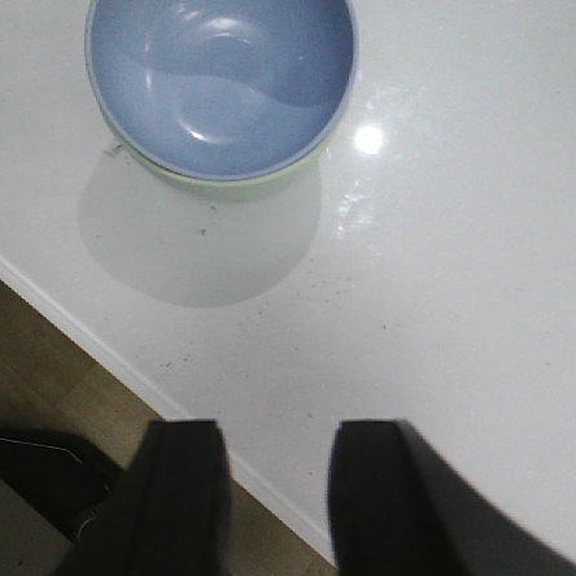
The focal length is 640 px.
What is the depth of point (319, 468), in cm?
33.0
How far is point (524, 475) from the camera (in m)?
0.331
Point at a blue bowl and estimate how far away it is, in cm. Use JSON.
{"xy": [223, 90], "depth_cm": 39.6}
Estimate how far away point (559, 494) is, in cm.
32.8
